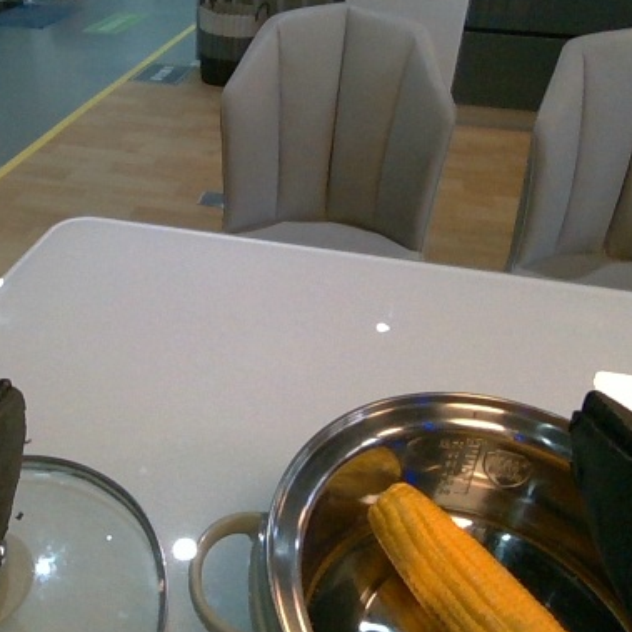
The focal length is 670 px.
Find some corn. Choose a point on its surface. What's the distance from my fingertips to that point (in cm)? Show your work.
Where the fingertips would meet: at (292, 407), depth ≈ 10.2 cm
Corn: at (489, 617), depth ≈ 32.8 cm
Forward = object depth - fingertip depth = 32.8 - 10.2 = 22.6 cm
Right of the fingertips ≈ 11.8 cm
Down from the fingertips ≈ 15.3 cm
Total distance = √(forward² + right² + down²) = √(22.6² + 11.8² + 15.3²) = 29.7 cm
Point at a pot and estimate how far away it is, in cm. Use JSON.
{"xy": [489, 457], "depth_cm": 39.1}
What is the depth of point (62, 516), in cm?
49.2
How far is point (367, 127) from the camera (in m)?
1.387
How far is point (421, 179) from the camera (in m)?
1.335
